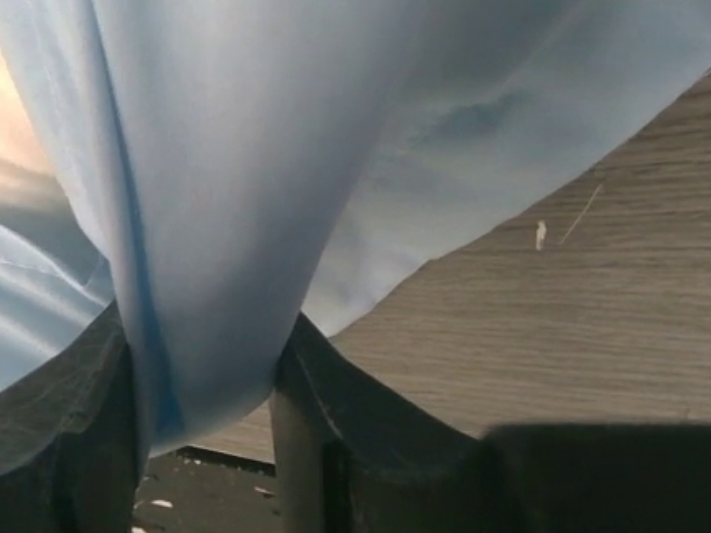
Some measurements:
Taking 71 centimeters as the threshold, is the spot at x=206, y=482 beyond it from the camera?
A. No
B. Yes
A.
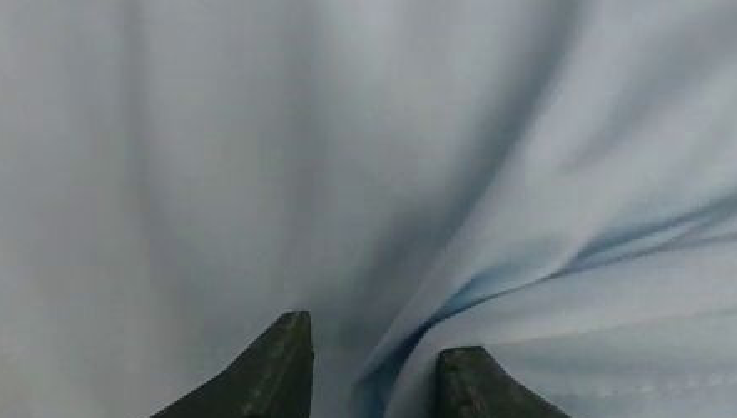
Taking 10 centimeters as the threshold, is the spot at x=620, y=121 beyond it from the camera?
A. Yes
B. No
A.
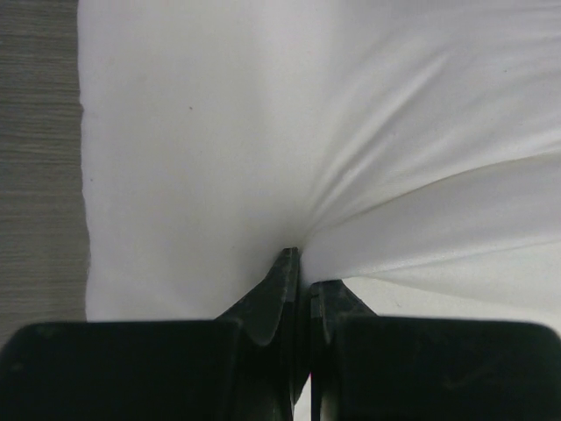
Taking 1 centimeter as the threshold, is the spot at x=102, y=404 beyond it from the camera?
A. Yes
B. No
A.
